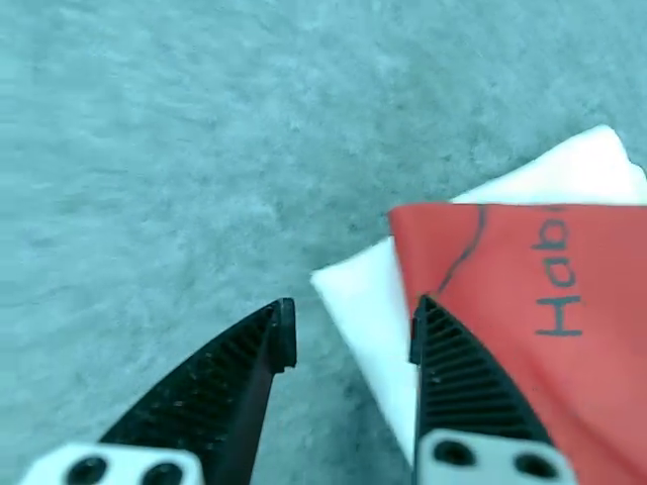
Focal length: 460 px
Work out how far pixel (325, 70) is from the camera's viewpoint. Measure in m. Roughly is fine. Answer in JSON. Answer: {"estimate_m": 0.22}
Work out how far pixel (363, 233) is from the camera's viewpoint. Measure in m. Roughly is fine. Answer in JSON. Answer: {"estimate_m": 0.21}
Work out how far pixel (373, 163) is from the camera's viewpoint. Measure in m. Roughly is fine. Answer in JSON. Answer: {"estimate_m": 0.22}
Work out how far pixel (274, 421) is from the camera's viewpoint. Measure in m. Roughly is fine. Answer in JSON. Answer: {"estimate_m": 0.19}
Work out how far pixel (22, 214) is from the camera's viewpoint. Measure in m. Roughly is fine. Answer in JSON. Answer: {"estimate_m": 0.19}
Work out how far pixel (203, 437) is from the camera's viewpoint. Measure in m. Roughly is fine. Answer in JSON. Answer: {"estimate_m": 0.08}
How far away from the viewer does pixel (38, 250) sit? Measure in m. Roughly is fine. Answer in JSON. Answer: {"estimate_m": 0.19}
Give an estimate of the distance between pixel (373, 163) and pixel (38, 250). Measure in m. Roughly is fine. Answer in JSON. Answer: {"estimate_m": 0.15}
